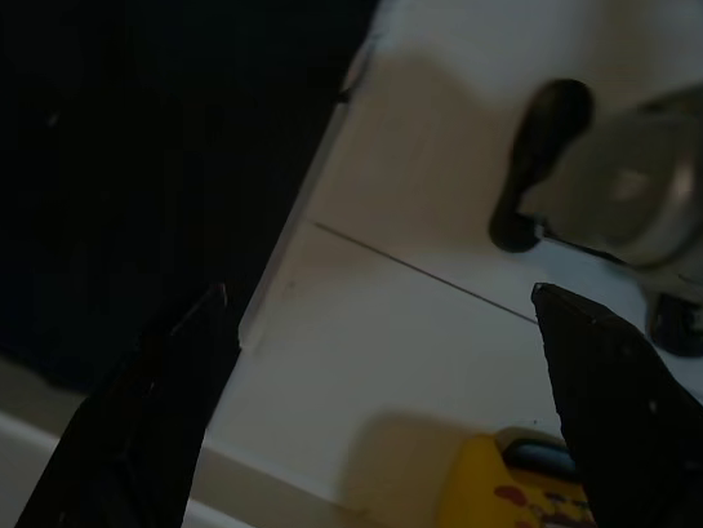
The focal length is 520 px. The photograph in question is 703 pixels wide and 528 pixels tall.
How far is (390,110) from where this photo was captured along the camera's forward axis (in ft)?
1.844

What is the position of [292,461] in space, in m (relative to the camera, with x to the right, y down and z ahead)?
(-0.080, 0.267, 0.703)

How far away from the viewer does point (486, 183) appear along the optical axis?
0.585 metres

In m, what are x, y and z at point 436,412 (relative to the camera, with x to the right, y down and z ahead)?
(0.110, 0.192, 0.673)

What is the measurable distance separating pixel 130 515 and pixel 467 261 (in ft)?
1.866

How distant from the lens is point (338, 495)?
715 millimetres

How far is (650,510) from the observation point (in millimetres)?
73

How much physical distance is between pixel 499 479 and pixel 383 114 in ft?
1.445

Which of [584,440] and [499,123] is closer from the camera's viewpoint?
[584,440]

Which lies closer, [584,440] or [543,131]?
[584,440]

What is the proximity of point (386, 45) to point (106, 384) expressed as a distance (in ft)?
1.737

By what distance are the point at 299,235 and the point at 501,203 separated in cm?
23.3

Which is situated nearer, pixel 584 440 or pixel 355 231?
pixel 584 440

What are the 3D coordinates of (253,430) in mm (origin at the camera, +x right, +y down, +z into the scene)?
(-130, 221, 690)

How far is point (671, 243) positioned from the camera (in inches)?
8.49

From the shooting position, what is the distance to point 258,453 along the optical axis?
0.701 meters

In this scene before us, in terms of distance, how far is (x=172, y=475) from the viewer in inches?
3.17

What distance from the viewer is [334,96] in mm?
556

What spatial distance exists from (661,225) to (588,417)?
0.515 feet

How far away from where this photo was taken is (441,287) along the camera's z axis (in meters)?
0.623

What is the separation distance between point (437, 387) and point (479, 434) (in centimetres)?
8.9
